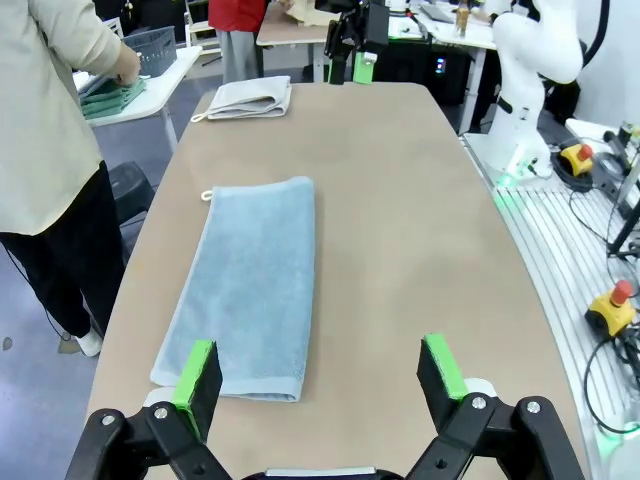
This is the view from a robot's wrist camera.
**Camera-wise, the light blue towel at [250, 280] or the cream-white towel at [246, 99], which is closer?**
the light blue towel

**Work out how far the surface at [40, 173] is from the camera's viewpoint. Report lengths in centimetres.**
54.5 cm

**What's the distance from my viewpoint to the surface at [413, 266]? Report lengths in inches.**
19.4 in

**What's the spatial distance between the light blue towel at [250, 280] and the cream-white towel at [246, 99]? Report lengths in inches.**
19.0 in

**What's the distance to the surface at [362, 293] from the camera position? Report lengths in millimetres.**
465 mm

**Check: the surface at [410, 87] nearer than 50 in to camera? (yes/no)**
yes

